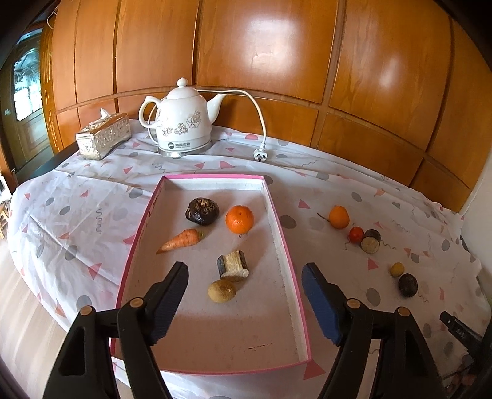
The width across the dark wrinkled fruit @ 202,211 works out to 1.8 inches.
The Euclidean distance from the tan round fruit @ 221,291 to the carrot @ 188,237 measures 3.4 inches.
